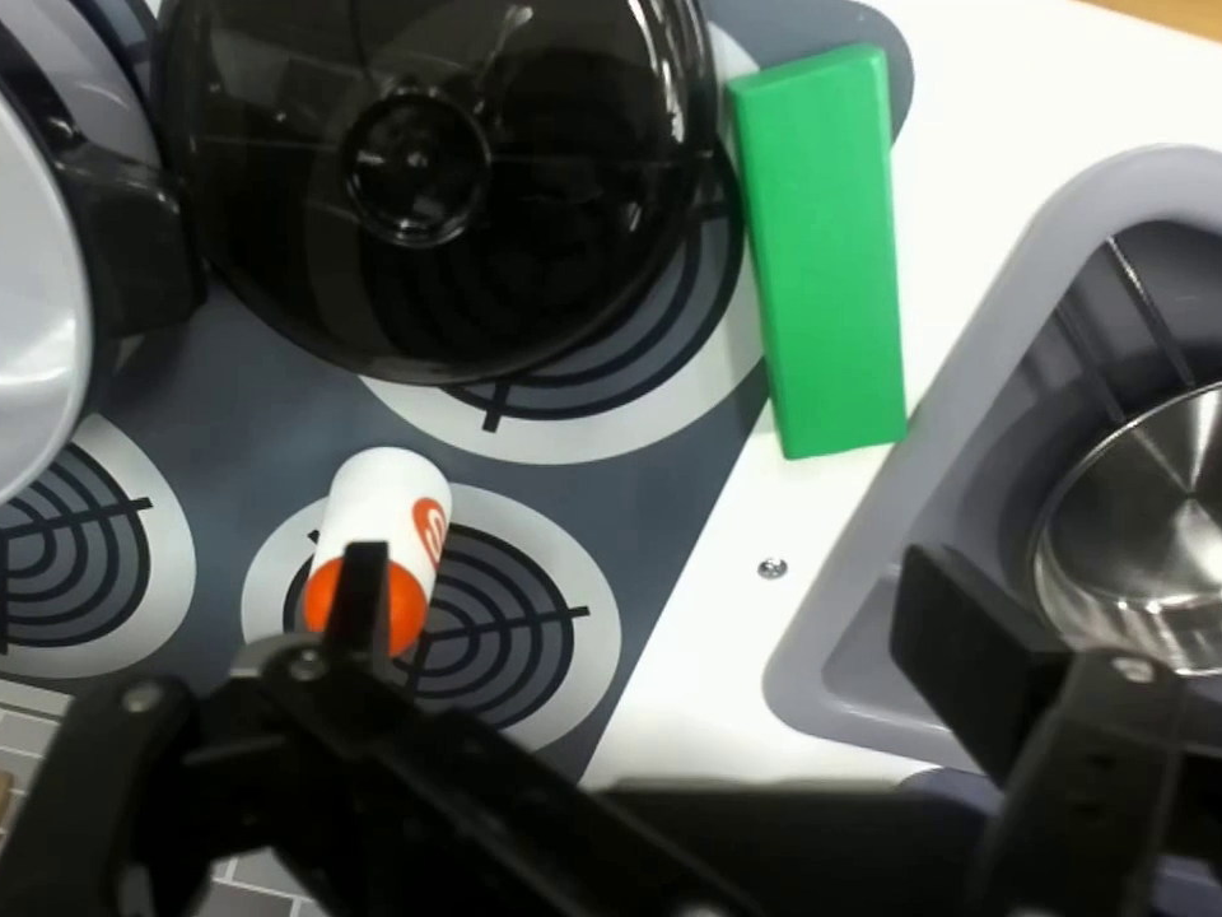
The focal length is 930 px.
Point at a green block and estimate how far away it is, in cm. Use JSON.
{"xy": [824, 268], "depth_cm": 20.4}
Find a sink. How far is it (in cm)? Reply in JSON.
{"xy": [973, 382], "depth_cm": 23.1}
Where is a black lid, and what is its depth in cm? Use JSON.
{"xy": [437, 294], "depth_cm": 22.0}
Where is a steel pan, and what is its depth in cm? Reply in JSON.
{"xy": [1186, 510], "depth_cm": 31.6}
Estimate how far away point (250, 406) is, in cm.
25.6
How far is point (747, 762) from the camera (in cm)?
31.7
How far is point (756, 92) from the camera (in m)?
0.188
